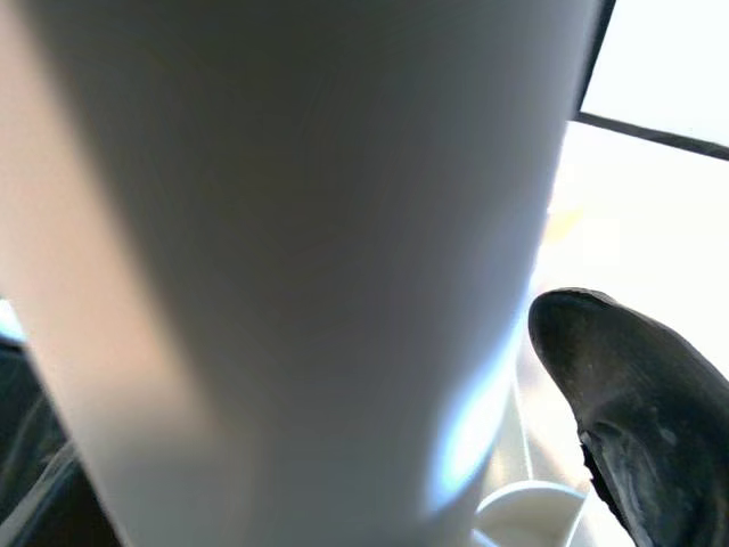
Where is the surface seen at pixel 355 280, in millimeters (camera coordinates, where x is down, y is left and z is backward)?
(1, 1, -48)

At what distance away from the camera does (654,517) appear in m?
0.061

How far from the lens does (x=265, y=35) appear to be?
0.135ft

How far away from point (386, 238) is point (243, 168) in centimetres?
1.6

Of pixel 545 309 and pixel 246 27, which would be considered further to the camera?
pixel 545 309

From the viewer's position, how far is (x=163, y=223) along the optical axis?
0.049 metres

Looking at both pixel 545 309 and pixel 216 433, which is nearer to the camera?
pixel 216 433

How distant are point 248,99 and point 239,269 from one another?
0.056ft

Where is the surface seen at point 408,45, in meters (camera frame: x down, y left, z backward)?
(-0.021, -0.004, -0.043)

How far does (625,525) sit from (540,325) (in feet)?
0.104

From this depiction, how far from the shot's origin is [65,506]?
0.190 feet

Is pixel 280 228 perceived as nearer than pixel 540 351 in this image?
Yes

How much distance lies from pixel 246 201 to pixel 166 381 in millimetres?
26

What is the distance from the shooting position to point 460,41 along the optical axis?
46 mm

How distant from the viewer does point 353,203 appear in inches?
1.81

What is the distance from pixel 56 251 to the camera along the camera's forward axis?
54 mm

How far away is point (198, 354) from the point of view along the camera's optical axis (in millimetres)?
53

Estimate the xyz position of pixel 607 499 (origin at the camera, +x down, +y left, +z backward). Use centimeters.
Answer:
(3.5, -3.6, -6.9)

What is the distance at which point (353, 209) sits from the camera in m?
0.046

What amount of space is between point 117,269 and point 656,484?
7.2cm
